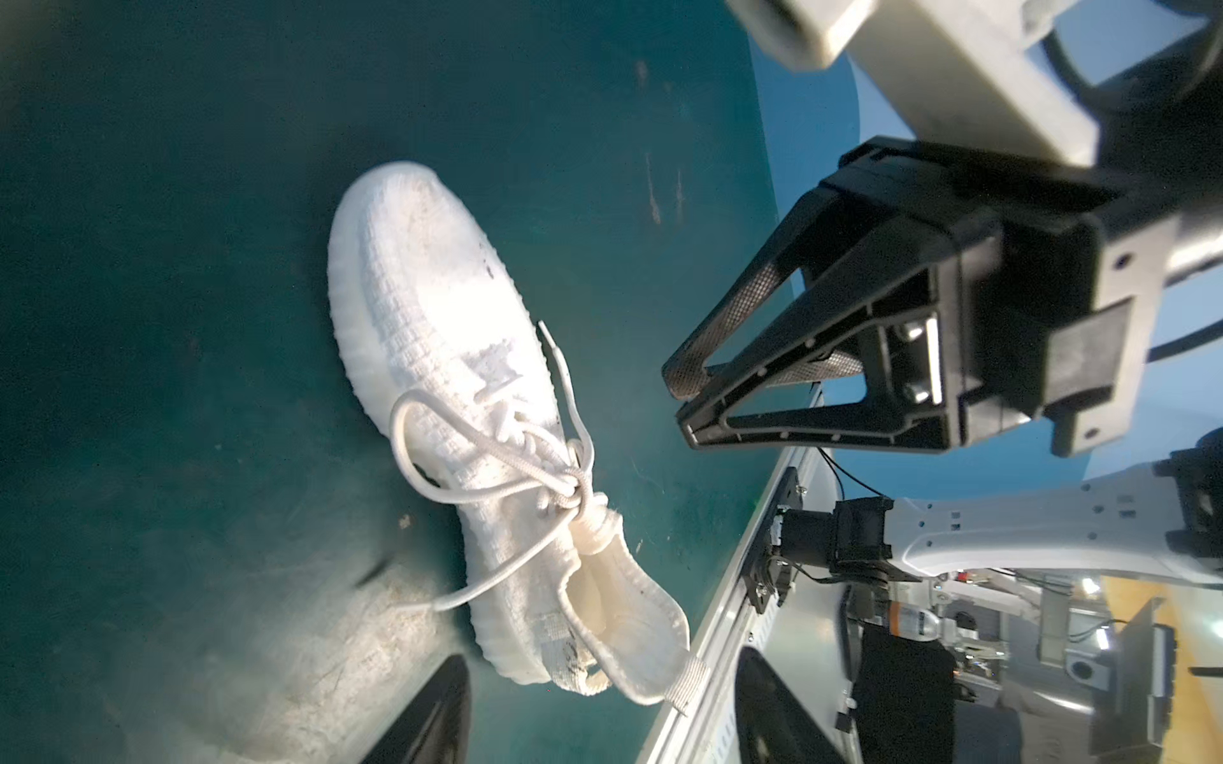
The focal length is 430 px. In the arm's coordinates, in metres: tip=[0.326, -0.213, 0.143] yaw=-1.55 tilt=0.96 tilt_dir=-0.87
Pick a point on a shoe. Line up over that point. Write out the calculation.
Shoe: at (424, 284)
Spot straight below the gripper: (362, 555)
Error right in the picture ~ 0.009 m
Error up in the picture ~ 0.106 m
Picture right, in the arm's axes = (cos(yaw), sin(yaw)) = (cos(-1.55), sin(-1.55)) = (0.021, -1.000)
Picture up, in the arm's axes = (-sin(yaw), cos(yaw)) = (1.000, 0.021)
Move = error right * picture right + error up * picture up = 0.009 * (0.021, -1.000) + 0.106 * (1.000, 0.021) = (0.106, -0.007) m
New position = tip + move = (0.326, -0.213) + (0.106, -0.007) = (0.432, -0.220) m
Distance to move = sqrt(0.106**2 + (-0.007)**2) = 0.106 m
Lined up already (within 0.02 m)? 0.106 >= 0.02, so no
